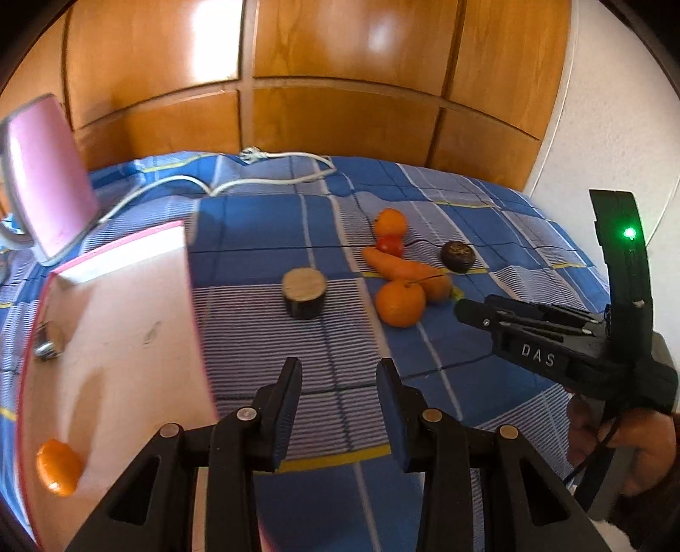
Determine whether the cut dark cylinder at 303,286 is wider than 0.05 m.
A) No
B) Yes
A
Work out how far the cut dark cylinder at 303,286 is from the camera's viewpoint.
A) 0.09 m
B) 0.19 m
C) 0.13 m
B
